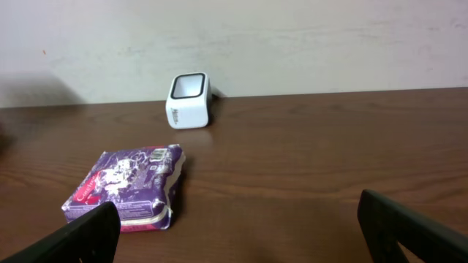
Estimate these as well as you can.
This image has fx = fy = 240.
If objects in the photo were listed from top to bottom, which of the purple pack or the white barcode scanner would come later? the purple pack
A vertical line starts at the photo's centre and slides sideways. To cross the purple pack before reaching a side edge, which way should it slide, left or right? left
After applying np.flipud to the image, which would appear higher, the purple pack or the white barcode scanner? the purple pack
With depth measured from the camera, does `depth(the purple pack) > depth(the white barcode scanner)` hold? no
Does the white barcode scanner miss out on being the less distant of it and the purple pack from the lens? yes
